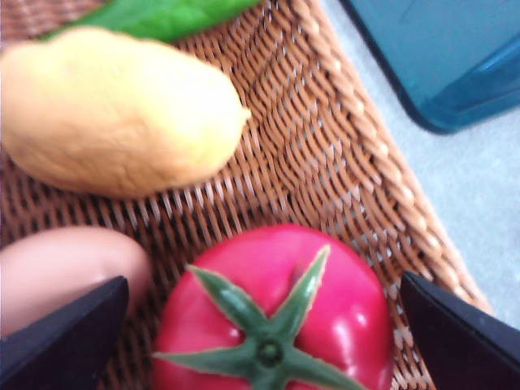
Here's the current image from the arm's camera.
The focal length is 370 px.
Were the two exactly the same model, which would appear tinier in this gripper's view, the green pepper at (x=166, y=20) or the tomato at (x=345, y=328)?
the green pepper
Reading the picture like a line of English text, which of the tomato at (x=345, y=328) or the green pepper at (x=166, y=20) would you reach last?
the tomato
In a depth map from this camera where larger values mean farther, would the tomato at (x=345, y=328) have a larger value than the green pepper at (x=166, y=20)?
no
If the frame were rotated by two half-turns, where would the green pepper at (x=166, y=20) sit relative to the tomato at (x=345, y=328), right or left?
left
